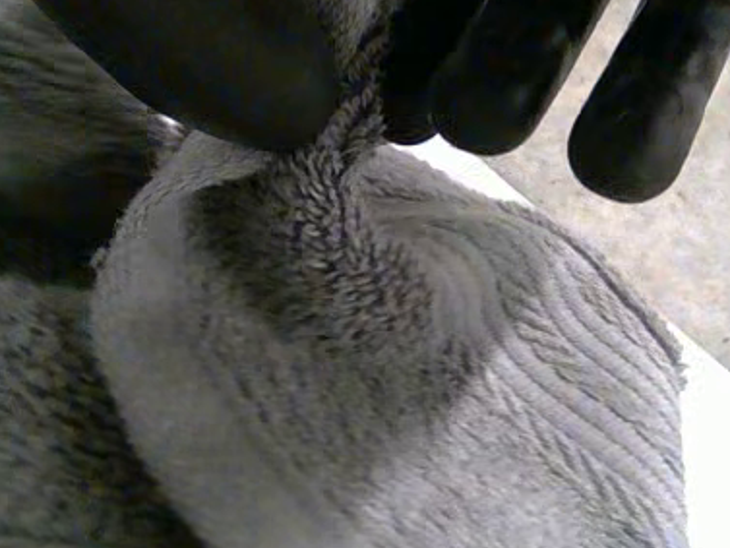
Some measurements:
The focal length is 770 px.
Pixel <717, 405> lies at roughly 548 mm from the camera.
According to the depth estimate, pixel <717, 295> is 612 mm from the camera.
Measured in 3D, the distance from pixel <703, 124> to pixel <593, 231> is 122 mm.
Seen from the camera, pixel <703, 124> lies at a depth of 584 mm.
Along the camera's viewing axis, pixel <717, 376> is 594 mm out.
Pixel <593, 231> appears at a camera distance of 635 mm.
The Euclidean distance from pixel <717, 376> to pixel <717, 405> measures 53 mm.
